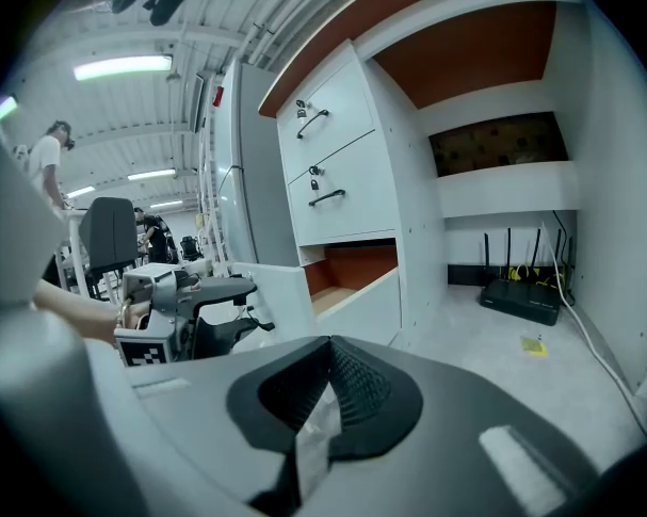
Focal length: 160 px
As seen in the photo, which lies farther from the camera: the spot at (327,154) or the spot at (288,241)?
the spot at (288,241)

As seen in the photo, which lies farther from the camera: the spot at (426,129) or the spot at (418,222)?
the spot at (426,129)

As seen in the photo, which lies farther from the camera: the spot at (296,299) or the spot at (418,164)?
the spot at (418,164)

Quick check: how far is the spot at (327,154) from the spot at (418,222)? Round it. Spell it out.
twenty-four centimetres

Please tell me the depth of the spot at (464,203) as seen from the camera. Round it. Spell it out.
forty-one centimetres

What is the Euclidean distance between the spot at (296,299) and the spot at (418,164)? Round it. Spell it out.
forty-one centimetres

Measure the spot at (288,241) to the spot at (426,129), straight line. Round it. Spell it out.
eighty-one centimetres

